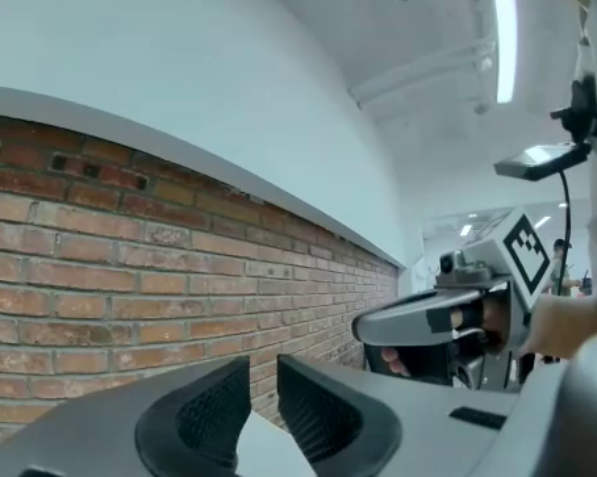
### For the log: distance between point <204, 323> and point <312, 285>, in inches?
It comes to 21.0 in.

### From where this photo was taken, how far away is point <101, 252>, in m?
Roughly 0.282 m.

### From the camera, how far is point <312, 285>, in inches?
The depth is 34.7 in.

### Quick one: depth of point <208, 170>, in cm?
45.5 cm from the camera.

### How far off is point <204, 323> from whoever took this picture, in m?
Approximately 0.444 m.

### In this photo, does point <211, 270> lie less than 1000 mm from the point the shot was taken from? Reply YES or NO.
YES

